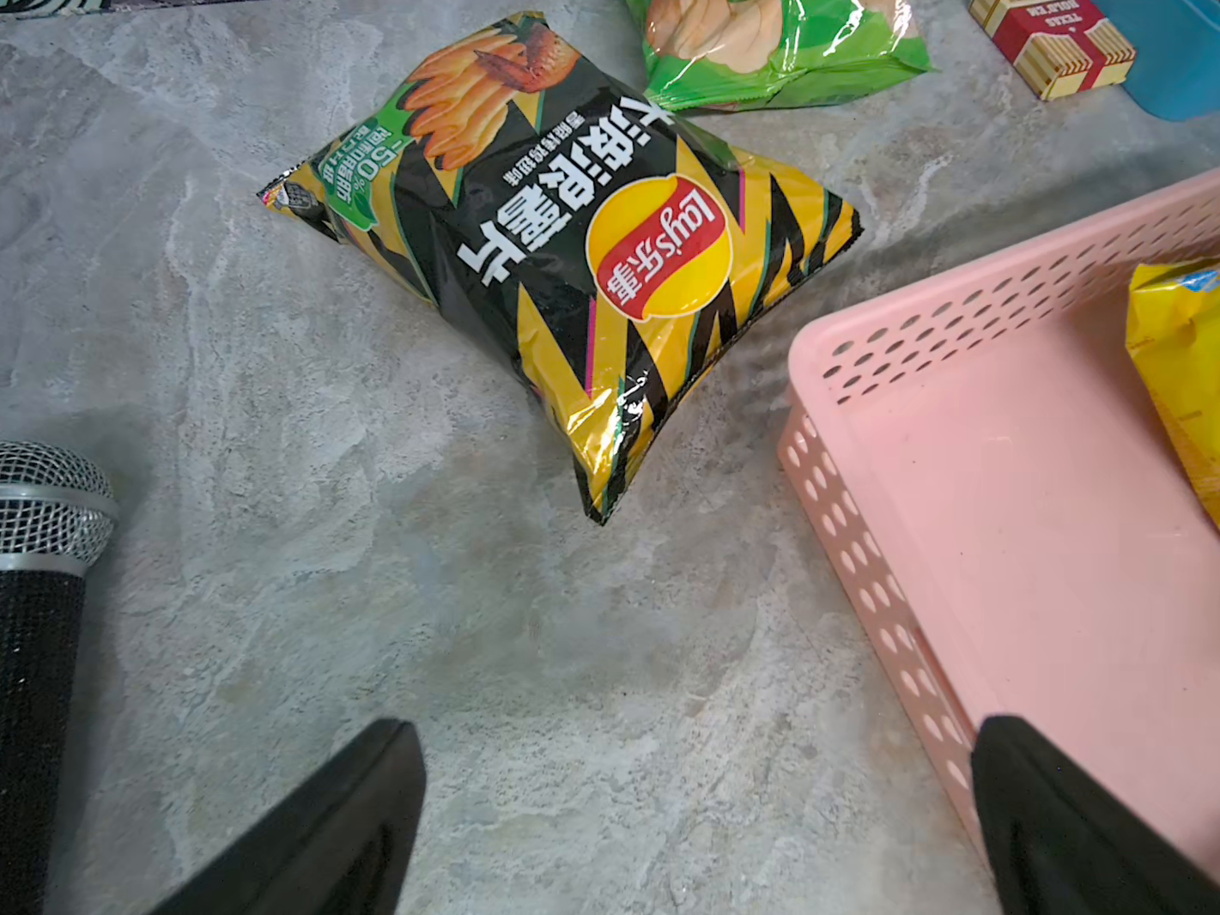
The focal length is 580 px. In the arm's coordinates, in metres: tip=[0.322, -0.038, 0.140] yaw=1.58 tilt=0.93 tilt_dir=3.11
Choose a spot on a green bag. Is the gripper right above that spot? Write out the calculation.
Green bag: at (772, 7)
Where the gripper would land: (675, 734)
Gap right in the picture ≈ 0.043 m
Gap up in the picture ≈ 0.305 m
Picture right, in the arm's axes = (cos(yaw), sin(yaw)) = (cos(1.58), sin(1.58)) = (-0.009, 1.000)
Picture up, in the arm's axes = (-sin(yaw), cos(yaw)) = (-1.000, -0.009)
Move = gap right × picture right + gap up × picture up = 0.043 × (-0.009, 1.000) + 0.305 × (-1.000, -0.009) = (-0.305, 0.040) m
Target = tip + move = (0.322, -0.038) + (-0.305, 0.040) = (0.017, 0.002) m
Distance to move = √((-0.305)² + 0.040²) = 0.308 m
Lined up (within 0.02 m)? 0.308 ≥ 0.02, so no
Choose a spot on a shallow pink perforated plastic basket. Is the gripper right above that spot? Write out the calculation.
Shallow pink perforated plastic basket: at (1053, 593)
Where the gripper would land: (675, 734)
Gap right in the picture ≈ 0.160 m
Gap up in the picture ≈ 0.050 m
Picture right, in the arm's axes = (cos(yaw), sin(yaw)) = (cos(1.58), sin(1.58)) = (-0.009, 1.000)
Picture up, in the arm's axes = (-sin(yaw), cos(yaw)) = (-1.000, -0.009)
Move = gap right × picture right + gap up × picture up = 0.160 × (-0.009, 1.000) + 0.050 × (-1.000, -0.009) = (-0.051, 0.160) m
Target = tip + move = (0.322, -0.038) + (-0.051, 0.160) = (0.271, 0.122) m
Distance to move = √((-0.051)² + 0.160²) = 0.168 m
Lined up (within 0.02 m)? 0.168 ≥ 0.02, so no
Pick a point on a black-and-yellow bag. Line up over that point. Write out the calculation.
Black-and-yellow bag: at (600, 239)
Where the gripper would land: (675, 734)
Gap right in the picture ≈ -0.033 m
Gap up in the picture ≈ 0.158 m
Picture right, in the arm's axes = (cos(yaw), sin(yaw)) = (cos(1.58), sin(1.58)) = (-0.009, 1.000)
Picture up, in the arm's axes = (-sin(yaw), cos(yaw)) = (-1.000, -0.009)
Move = gap right × picture right + gap up × picture up = -0.033 × (-0.009, 1.000) + 0.158 × (-1.000, -0.009) = (-0.158, -0.034) m
Target = tip + move = (0.322, -0.038) + (-0.158, -0.034) = (0.164, -0.072) m
Distance to move = √((-0.158)² + (-0.034)²) = 0.162 m
Lined up before moving (within 0.02 m)? 0.162 ≥ 0.02, so no
